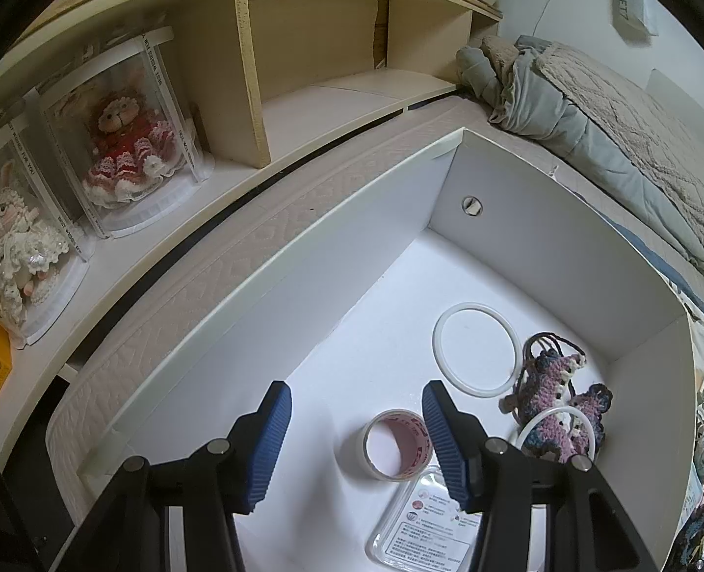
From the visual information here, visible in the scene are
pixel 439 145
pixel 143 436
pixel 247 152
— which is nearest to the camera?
pixel 143 436

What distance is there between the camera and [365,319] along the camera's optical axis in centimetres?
22.3

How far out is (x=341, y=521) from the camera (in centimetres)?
14.1

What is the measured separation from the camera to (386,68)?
740mm

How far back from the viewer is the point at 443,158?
20.1cm

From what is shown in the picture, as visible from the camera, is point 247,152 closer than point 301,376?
No

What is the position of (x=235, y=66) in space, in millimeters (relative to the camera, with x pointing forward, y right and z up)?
(234, -120, 231)

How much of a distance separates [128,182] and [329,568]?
398mm

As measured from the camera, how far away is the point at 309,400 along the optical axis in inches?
7.30

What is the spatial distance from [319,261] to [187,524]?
0.363ft

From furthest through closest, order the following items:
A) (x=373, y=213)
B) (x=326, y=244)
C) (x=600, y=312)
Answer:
(x=600, y=312), (x=373, y=213), (x=326, y=244)

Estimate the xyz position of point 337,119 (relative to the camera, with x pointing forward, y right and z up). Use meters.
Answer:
(0.434, -0.024, 0.270)

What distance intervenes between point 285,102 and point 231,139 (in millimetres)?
251

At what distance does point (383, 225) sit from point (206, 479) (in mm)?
157

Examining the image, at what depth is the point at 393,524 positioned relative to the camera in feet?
0.459

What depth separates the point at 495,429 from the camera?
18.2 cm

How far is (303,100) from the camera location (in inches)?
19.89

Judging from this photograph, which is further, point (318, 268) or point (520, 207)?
point (520, 207)

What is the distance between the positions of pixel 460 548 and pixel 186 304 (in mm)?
301

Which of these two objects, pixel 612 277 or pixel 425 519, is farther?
pixel 612 277

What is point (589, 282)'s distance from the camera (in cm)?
20.3

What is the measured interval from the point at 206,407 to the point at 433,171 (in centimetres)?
20.3

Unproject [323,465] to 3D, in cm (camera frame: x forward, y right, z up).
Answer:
(16.2, -1.8, -11.0)
